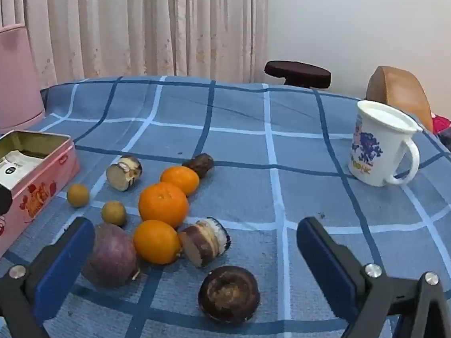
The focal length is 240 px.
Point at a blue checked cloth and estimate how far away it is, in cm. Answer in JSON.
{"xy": [277, 144], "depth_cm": 36.3}
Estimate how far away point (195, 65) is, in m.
1.76
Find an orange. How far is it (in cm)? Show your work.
Location: (162, 202)
Opposite edges: (139, 197), (187, 209)
Size in the image = √((187 - 139)² + (209 - 197)²) = 49 px
Physical size ≈ 4.6 cm
Depth = focal length × physical size / size in the image = 240 × 4.6 / 49 = 22.5 cm
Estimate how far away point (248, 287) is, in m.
0.14
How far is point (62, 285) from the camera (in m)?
0.07
